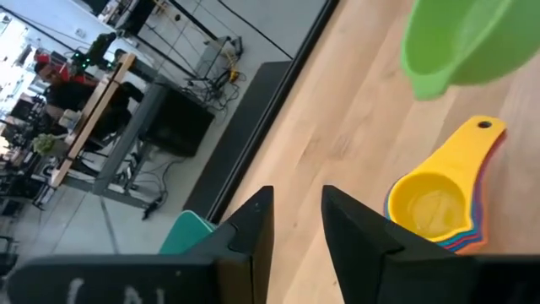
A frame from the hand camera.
Question: Suppose we store range-from-camera for the green measuring cup @ (450,42) and the smooth yellow plastic measuring cup @ (430,197). Which gets the maximum of the two ranges, the green measuring cup @ (450,42) or the smooth yellow plastic measuring cup @ (430,197)?
Answer: The smooth yellow plastic measuring cup

Question: To bring the camera into contact with one of the green measuring cup @ (450,42) or the smooth yellow plastic measuring cup @ (430,197), which needs more travel?
Answer: The smooth yellow plastic measuring cup

Question: Would an arrow drawn from the gripper pointing toward the green measuring cup @ (450,42) aim to the right or left?
Answer: Right

Question: If the robot shifts sideways to the camera's right, does it go toward or away from the green measuring cup @ (450,42)?
Answer: Toward

